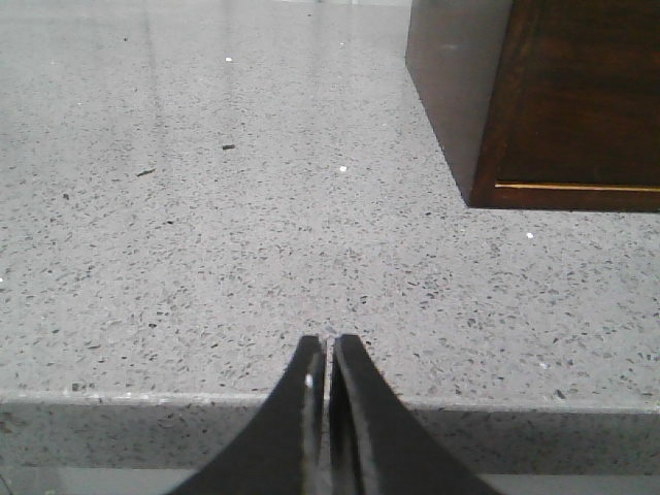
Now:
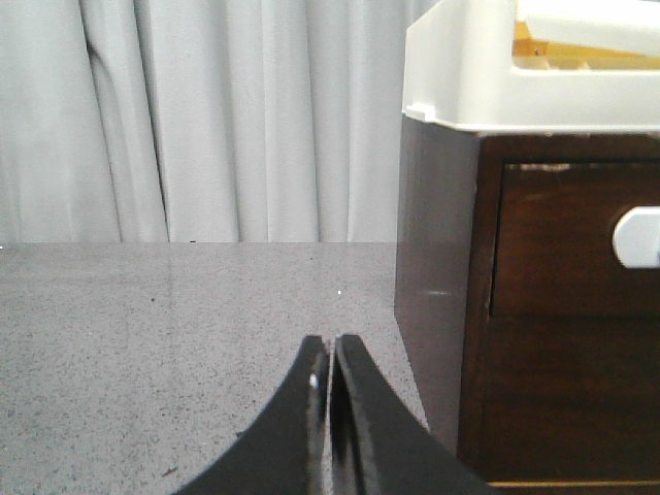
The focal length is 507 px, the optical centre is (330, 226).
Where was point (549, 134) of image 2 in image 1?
out of view
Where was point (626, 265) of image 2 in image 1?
out of view
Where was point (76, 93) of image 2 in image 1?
out of view
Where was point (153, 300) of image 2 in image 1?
[126, 40]
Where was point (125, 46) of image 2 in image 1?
out of view
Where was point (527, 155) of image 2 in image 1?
out of view
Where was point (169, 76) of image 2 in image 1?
out of view
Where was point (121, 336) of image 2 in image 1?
[89, 67]
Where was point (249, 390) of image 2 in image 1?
[237, 115]
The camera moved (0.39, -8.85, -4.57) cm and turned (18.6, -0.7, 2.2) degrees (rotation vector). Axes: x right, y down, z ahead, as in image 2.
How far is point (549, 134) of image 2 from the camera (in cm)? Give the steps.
Match in image 1: out of view, so can't triangulate
Depth: about 24.3 cm
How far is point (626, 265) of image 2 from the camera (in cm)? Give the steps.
Match in image 1: out of view, so can't triangulate
Depth: about 25.4 cm
